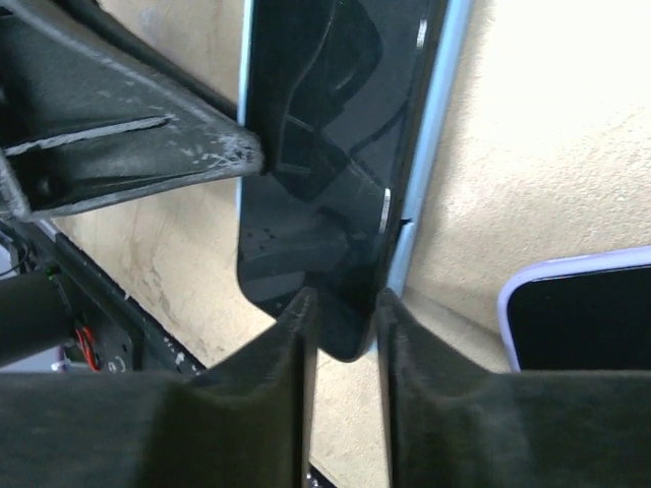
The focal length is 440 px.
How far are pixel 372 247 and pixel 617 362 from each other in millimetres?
76

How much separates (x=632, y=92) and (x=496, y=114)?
3.4cm

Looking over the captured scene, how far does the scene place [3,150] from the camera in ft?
0.464

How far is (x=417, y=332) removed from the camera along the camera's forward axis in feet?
0.328

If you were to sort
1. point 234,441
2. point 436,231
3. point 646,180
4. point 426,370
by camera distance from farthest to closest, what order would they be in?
point 436,231 > point 646,180 > point 426,370 > point 234,441

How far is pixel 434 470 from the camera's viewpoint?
5.9cm

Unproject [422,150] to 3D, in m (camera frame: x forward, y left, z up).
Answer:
(0.131, -0.029, 0.028)

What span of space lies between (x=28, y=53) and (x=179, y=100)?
4.5 centimetres

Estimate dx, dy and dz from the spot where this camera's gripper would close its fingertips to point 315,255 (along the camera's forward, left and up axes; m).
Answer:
(0.011, 0.011, 0.013)

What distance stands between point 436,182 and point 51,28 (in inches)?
4.90

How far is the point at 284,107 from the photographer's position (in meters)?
0.154

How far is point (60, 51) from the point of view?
14.1cm

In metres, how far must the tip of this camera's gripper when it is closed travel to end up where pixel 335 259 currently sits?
0.014

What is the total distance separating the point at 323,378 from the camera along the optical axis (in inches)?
8.14

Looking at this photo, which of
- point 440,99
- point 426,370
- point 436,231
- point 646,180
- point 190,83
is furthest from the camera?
point 190,83

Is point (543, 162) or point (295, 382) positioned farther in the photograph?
point (543, 162)

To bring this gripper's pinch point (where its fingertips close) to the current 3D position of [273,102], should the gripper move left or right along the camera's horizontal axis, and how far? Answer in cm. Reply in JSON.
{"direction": "left", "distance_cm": 2.6}

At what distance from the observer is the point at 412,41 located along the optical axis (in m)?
0.121

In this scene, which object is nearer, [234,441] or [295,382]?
[234,441]

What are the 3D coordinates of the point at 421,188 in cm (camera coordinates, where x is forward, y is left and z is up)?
(13.8, -3.0, 1.7)

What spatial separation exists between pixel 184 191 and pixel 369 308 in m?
0.136

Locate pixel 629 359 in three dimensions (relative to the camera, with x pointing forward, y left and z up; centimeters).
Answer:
(10.9, -7.9, -3.0)

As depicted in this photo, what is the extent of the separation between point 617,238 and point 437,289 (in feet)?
0.193

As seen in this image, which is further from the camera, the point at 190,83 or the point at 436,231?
the point at 190,83

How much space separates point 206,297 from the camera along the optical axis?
0.829ft

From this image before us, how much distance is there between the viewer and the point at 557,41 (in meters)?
0.111

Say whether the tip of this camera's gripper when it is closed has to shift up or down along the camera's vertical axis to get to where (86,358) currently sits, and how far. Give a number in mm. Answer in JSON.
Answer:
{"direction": "down", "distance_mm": 73}
